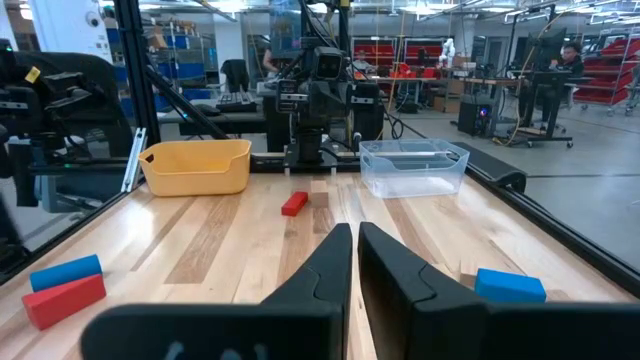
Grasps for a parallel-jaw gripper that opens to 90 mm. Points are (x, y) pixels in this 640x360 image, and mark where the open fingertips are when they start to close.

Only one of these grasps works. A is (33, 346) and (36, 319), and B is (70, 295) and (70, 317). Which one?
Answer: B

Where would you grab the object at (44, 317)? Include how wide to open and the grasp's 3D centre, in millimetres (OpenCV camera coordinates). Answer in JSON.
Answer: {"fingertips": [[12, 328], [118, 290]], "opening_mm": 87, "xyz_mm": [-261, 129, 333]}

